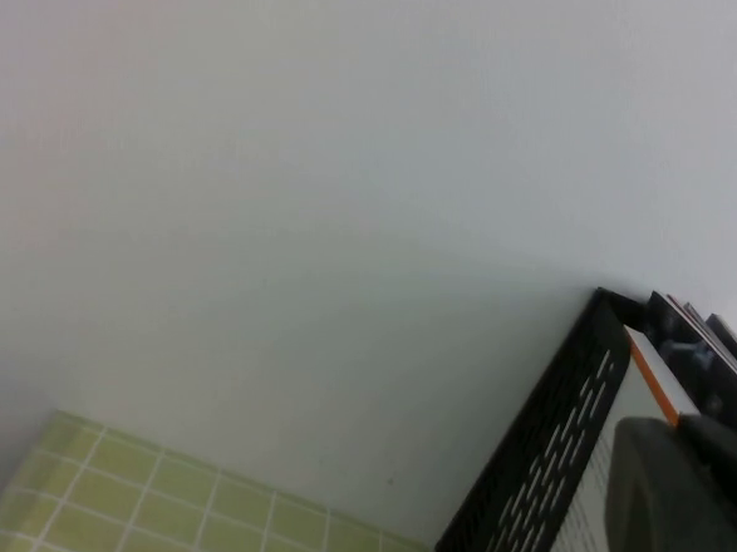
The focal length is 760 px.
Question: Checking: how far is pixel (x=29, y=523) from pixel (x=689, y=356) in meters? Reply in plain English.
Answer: They're about 0.437 meters apart.

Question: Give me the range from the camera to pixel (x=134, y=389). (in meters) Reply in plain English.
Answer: Estimated at 0.590 meters.

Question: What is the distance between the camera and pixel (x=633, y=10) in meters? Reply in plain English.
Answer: The camera is 0.474 meters from pixel (x=633, y=10).

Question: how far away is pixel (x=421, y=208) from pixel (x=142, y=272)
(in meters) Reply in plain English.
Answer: The distance is about 0.203 meters.

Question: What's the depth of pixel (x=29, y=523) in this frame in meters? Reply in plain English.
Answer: Looks like 0.508 meters.

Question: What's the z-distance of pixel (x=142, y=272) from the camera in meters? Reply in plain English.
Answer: 0.548 meters or so.

